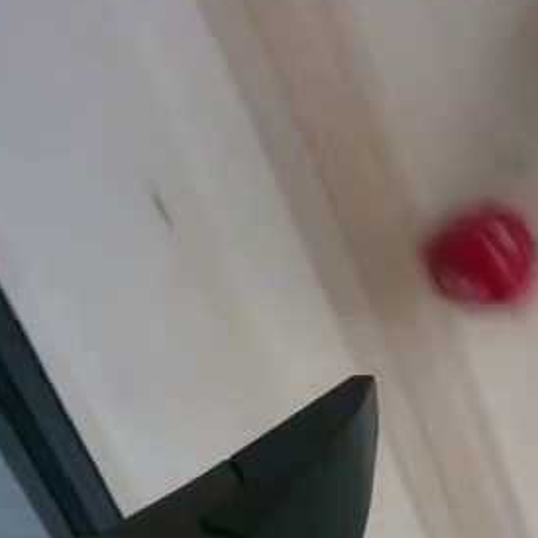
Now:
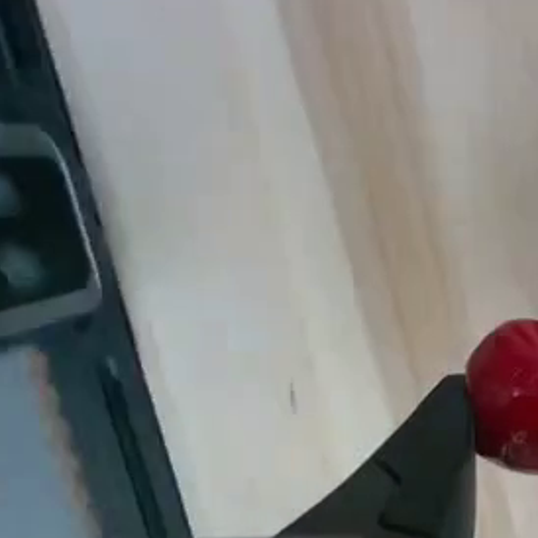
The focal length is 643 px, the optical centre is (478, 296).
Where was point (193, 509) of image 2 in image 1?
[61, 378]
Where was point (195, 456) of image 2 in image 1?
[50, 308]
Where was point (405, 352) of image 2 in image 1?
[297, 128]
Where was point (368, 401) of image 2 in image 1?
[259, 201]
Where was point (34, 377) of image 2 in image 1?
out of view
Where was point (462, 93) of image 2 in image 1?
out of view
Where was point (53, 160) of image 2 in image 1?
out of view
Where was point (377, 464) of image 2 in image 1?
on the gripper
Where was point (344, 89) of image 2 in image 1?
out of view
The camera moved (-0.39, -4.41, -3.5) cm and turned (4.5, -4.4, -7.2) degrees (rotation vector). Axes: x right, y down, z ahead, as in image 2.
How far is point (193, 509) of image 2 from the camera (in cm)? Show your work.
Same point in image 1: (61, 378)
Lens distortion: small
Corrected for the turn = (61, 378) rotated by (-4.5, 4.4, 7.2) degrees = (115, 377)
Parallax in y = 377 − 509 = -132 px
Pixels from centre = 377 − 296 = 81 px
Depth = (focal length × move down − pixels from centre × move ahead) ÷ parallax = (643 × (-4.41) − 81 × (-3.5)) ÷ (-132) = (-2835.63 − (-283.5)) ÷ (-132) = -2552.13 ÷ (-132) = 19.3 cm
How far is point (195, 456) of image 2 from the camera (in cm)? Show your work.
Same point in image 1: (50, 308)
Lens distortion: too large to triangulate
Estimated depth ≈ 18.7 cm
